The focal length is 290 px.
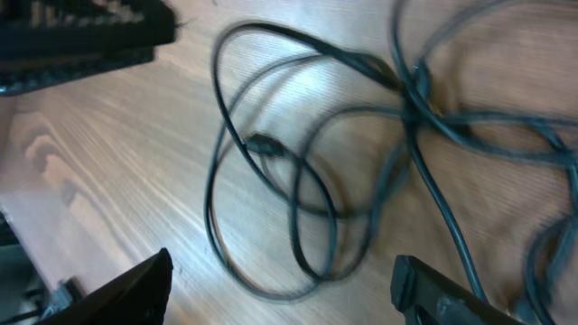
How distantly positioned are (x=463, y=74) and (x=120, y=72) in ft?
1.393

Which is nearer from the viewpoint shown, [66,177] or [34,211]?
[66,177]

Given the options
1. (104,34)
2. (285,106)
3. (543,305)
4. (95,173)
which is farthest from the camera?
(95,173)

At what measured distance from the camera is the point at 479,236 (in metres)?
0.187

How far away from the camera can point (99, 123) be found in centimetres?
43.6

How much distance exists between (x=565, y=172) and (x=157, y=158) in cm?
37.2

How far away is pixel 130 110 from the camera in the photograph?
396 millimetres

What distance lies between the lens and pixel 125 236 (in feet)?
1.254

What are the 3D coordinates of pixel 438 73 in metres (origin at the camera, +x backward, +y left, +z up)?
(-0.206, -0.108, 0.062)

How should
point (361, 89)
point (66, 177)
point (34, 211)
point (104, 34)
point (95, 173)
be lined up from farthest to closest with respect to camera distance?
point (34, 211), point (66, 177), point (95, 173), point (361, 89), point (104, 34)

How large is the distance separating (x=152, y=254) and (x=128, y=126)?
0.566 feet

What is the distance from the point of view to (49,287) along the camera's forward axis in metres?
0.487

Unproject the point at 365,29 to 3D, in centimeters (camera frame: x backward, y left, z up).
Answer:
(-23.5, -6.4, 10.7)

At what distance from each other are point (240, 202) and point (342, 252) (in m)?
0.110

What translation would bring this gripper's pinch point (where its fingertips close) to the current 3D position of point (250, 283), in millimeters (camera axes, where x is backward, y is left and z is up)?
(-181, 33, -80)

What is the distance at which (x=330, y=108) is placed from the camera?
9.69 inches

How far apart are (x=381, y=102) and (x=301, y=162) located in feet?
0.269

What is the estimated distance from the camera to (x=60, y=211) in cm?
48.2

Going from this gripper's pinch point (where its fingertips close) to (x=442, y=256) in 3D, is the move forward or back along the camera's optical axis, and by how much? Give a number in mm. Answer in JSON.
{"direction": "forward", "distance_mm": 102}

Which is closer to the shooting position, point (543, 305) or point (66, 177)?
point (543, 305)

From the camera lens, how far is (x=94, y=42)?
11.1 cm

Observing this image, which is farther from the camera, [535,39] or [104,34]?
[535,39]

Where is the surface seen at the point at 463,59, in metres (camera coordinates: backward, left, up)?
(-0.198, -0.121, 0.070)

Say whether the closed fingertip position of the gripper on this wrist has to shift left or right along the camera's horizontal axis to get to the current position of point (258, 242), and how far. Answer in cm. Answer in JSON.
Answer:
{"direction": "left", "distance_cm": 2.5}

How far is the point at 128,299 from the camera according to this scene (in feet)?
0.226

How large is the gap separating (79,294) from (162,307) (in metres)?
0.456

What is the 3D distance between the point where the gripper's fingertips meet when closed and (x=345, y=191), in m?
0.148
